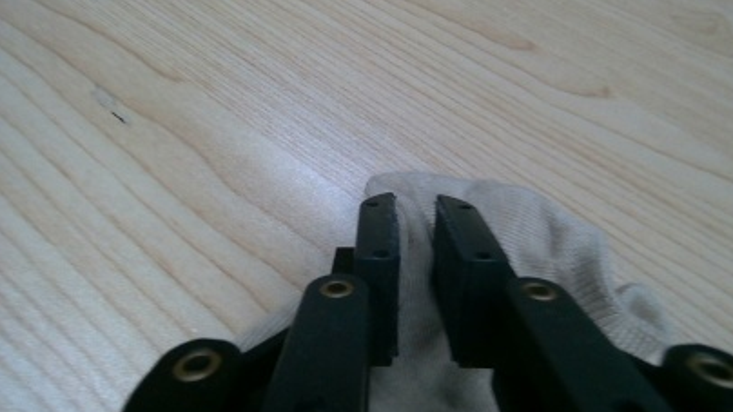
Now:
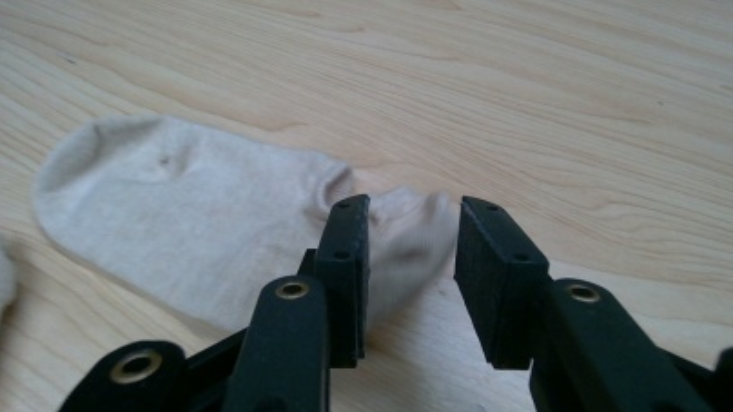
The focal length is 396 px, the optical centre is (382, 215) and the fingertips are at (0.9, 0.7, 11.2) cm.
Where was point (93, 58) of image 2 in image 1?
[156, 113]
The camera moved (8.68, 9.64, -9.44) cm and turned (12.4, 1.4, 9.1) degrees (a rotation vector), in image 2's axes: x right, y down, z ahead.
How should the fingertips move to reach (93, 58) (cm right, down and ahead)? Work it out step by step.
Match in image 1: (156, 113)
Lens distortion: small
Without the rotation = (156, 113) rotated by (-12.4, -1.4, -9.1) degrees = (142, 237)
Shift in y = 237 - 58 = 179 px
Pixels from centre = 237 - 215 = 22 px
Depth = (focal length * move down - pixels from centre * move ahead) / shift = (396 * 9.64 - 22 * (-9.44)) / 179 = (3817.44 - (-207.68)) / 179 = 4025.12 / 179 = 22.5 cm
Right of the camera ~ -16.6 cm
Down from the camera ~ -9.0 cm
From the fingertips = (right, down, depth) - fingertips = (-16.6, -9.0, 22.5) - (0.9, 0.7, 11.2) = (-17.5, -9.7, 11.3) cm
Between the fingers? no
